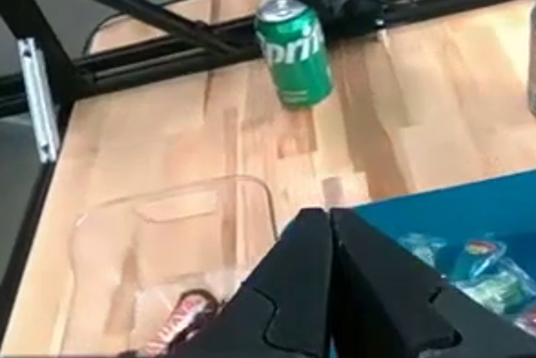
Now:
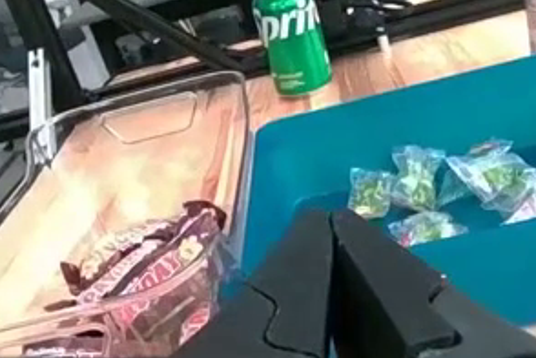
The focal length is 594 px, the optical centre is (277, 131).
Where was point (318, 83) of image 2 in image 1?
[320, 96]
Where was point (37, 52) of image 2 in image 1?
[27, 41]
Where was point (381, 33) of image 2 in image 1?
[381, 27]
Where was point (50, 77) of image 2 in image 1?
[45, 68]
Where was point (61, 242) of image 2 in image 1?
[97, 288]
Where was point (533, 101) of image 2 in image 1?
[527, 202]
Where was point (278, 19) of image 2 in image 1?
[283, 47]
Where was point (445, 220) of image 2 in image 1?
hidden
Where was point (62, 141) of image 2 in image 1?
[64, 129]
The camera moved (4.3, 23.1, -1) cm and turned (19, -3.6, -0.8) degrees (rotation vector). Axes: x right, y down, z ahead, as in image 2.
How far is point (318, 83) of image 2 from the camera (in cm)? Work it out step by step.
Match in image 1: (320, 96)
Lens distortion: small
With the camera's turn undone = (320, 96) rotated by (-19, 3.6, 0.8) degrees = (359, 299)
Disparity in y = 299 - 83 = 216 px
Pixels from centre = 299 - 131 = 168 px
Depth = (focal length * move down - pixels from centre * move ahead) / disparity = (594 * 23.1 - 168 * (-1)) / 216 = (13721.4 - (-168)) / 216 = 13889.4 / 216 = 64.3 cm
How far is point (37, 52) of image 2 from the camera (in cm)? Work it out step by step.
Match in image 1: (27, 41)
Lens distortion: small
With the camera's turn undone = (27, 41) rotated by (-19, 3.6, 0.8) degrees = (69, 236)
Disparity in y = 236 - 52 = 184 px
Pixels from centre = 236 - 131 = 105 px
Depth = (focal length * move down - pixels from centre * move ahead) / disparity = (594 * 23.1 - 105 * (-1)) / 184 = (13721.4 - (-105)) / 184 = 13826.4 / 184 = 75.1 cm
